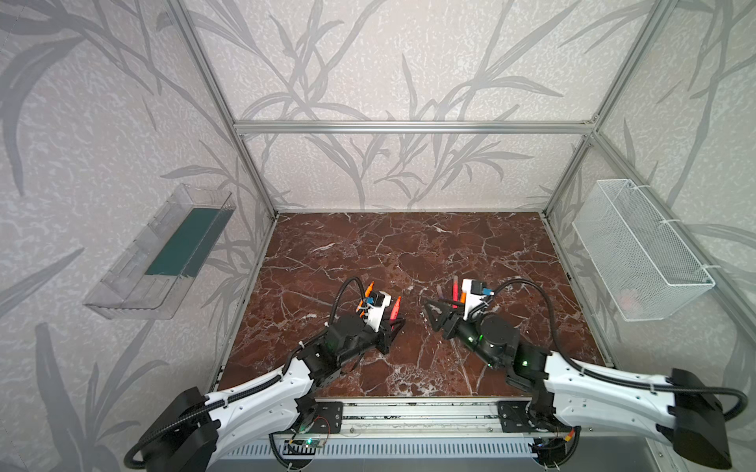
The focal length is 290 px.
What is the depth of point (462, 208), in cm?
125.9
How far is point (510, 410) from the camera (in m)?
0.758
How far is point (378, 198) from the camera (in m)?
1.230
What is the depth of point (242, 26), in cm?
76.5
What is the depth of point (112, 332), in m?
0.583
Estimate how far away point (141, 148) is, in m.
0.646
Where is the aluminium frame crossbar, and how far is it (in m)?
(373, 127), 0.975 m
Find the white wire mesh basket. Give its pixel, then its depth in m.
(646, 268), 0.642 m
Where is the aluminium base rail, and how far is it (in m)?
(514, 420), 0.745 m
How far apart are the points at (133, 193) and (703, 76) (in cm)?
128.7
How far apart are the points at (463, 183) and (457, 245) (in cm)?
25.9
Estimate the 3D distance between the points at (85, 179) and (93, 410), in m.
0.431
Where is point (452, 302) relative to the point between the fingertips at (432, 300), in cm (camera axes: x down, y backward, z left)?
0.5, 0.0, -5.1
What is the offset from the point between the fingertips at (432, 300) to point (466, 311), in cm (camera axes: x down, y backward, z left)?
0.6, 8.5, -6.6
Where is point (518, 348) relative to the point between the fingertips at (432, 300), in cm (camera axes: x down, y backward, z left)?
7.2, 12.7, -16.6
